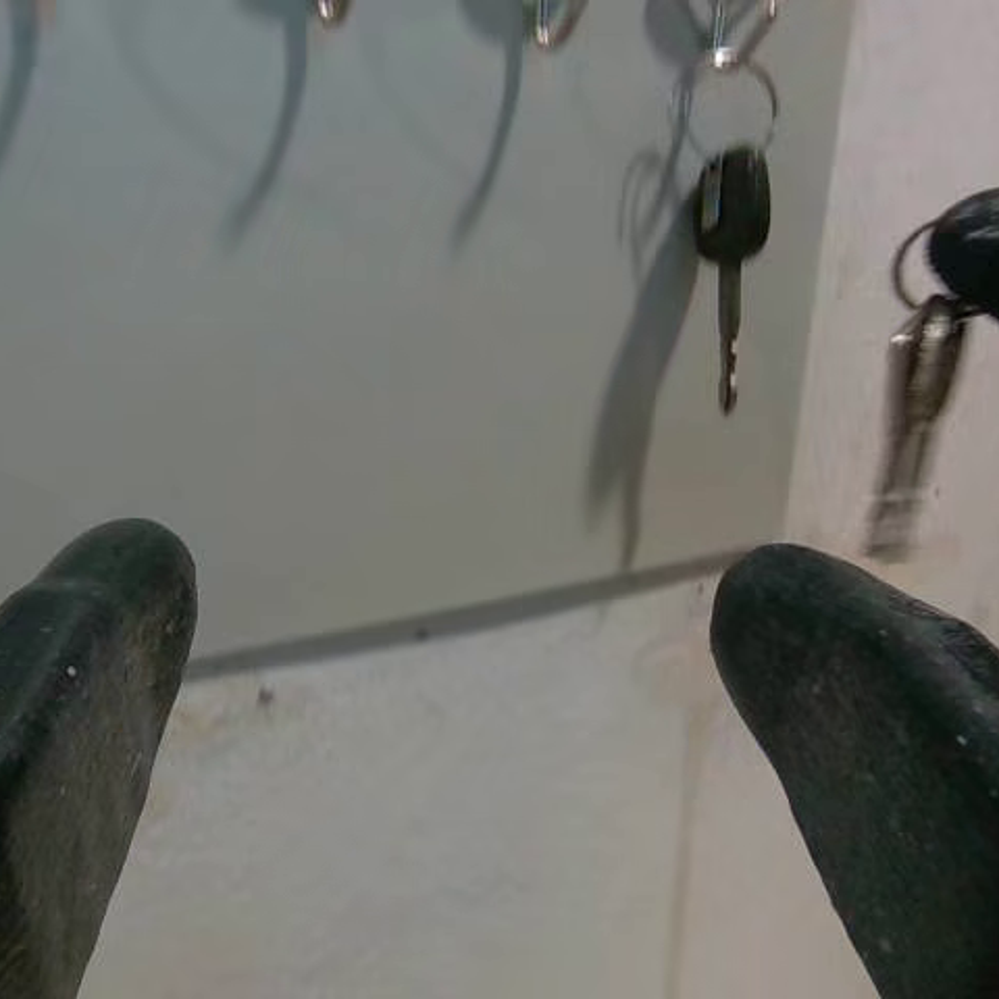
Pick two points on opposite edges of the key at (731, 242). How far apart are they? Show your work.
Actual span ~ 8.8 cm
Edge pixels: (731, 148), (731, 411)
Span in the image = 411 - 148 = 263 px
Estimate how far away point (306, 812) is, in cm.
27.2
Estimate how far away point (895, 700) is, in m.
0.071
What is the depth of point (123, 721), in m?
0.080
